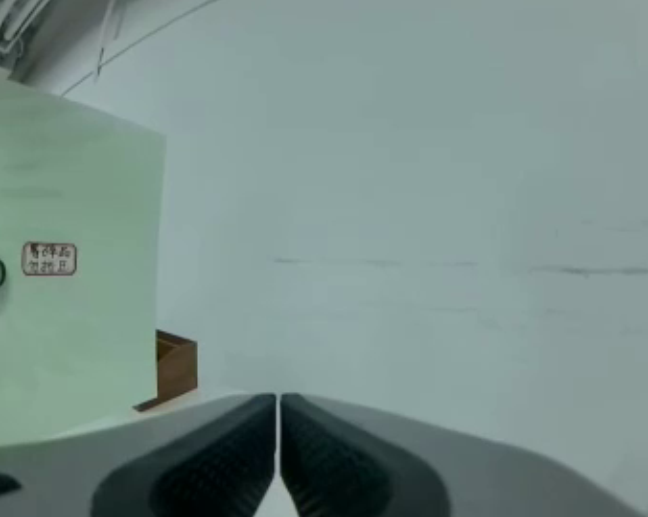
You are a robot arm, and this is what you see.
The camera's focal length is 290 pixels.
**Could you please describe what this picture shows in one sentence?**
A gripper with two dark fingers faces a scuffed pale wall, with a light green panel bearing a small red-bordered label and a brown box-like object to the left.

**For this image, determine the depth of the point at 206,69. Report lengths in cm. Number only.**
91.3

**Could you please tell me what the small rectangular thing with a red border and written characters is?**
A label or stamped mark

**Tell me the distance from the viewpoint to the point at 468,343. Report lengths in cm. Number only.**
66.1

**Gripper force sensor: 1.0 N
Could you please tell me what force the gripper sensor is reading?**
1.0 N

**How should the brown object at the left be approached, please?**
Slowly, avoiding the panel in front

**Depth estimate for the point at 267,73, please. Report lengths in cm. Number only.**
83.1

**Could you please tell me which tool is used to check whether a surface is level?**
A spirit level

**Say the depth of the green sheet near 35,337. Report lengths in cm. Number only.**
17.7

